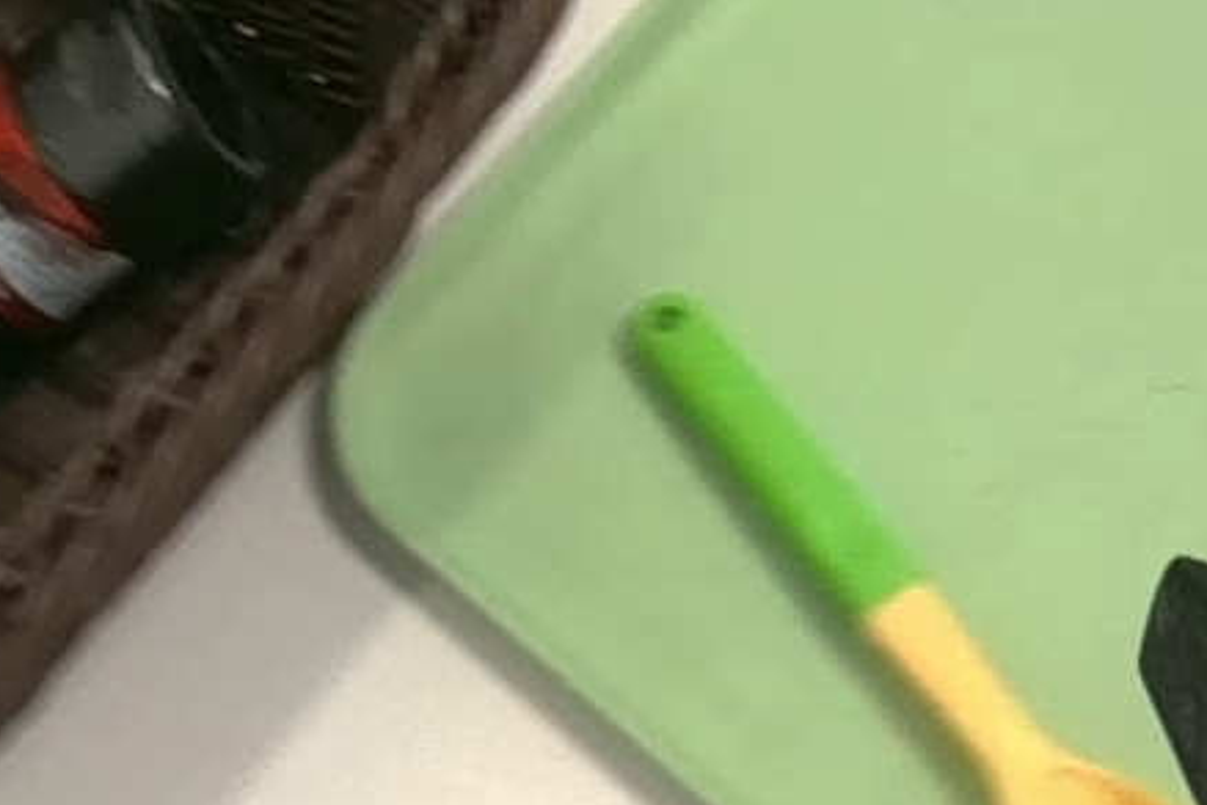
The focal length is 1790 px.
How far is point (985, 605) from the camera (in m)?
0.33
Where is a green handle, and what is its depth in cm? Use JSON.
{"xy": [825, 516], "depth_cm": 32.9}
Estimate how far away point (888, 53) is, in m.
0.36
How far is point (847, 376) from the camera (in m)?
0.35
